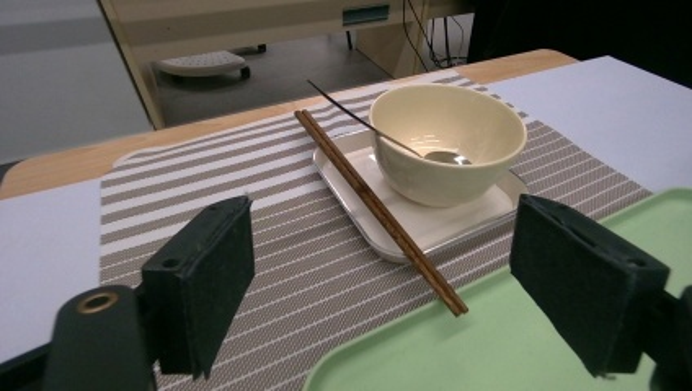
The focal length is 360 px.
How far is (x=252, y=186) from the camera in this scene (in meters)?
0.316

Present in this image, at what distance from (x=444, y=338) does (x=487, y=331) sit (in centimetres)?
2.8

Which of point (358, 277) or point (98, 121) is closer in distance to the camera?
point (358, 277)

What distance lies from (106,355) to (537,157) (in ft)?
1.268

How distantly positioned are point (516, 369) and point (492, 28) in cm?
151.6

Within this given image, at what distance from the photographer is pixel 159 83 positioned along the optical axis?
173.6 cm

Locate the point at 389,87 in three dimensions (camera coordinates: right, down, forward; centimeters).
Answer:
(5.5, -14.1, 46.0)

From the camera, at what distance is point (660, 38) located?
0.991 metres

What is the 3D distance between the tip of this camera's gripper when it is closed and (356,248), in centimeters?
15.6

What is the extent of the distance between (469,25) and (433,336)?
193.3 cm

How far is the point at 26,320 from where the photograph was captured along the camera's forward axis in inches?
8.74

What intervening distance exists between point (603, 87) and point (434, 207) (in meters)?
0.365

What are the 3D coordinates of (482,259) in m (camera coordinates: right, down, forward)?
(0.100, 0.048, 0.261)

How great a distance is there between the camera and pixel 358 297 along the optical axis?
236 millimetres

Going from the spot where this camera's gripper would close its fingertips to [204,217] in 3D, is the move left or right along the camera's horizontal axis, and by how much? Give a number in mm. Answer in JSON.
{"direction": "left", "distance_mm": 43}

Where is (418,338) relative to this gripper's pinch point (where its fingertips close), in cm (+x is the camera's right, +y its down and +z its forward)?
(3.4, 7.9, 10.1)

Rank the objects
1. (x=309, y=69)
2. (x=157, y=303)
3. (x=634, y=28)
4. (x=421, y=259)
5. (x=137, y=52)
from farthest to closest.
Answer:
(x=309, y=69), (x=137, y=52), (x=634, y=28), (x=421, y=259), (x=157, y=303)

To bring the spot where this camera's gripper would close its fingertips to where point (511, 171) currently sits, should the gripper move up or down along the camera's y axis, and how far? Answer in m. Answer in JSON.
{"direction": "up", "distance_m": 0.030}

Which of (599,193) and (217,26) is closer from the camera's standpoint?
(599,193)

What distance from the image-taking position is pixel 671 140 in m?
0.384

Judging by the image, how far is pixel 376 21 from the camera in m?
1.483

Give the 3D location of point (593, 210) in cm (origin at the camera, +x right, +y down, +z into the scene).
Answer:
(21.1, 1.3, 30.1)

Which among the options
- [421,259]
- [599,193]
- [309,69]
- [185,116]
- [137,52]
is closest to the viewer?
[421,259]

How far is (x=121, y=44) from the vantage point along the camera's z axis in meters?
1.125

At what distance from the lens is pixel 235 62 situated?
5.599 ft

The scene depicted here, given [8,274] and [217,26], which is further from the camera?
[217,26]

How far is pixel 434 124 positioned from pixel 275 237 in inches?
6.94
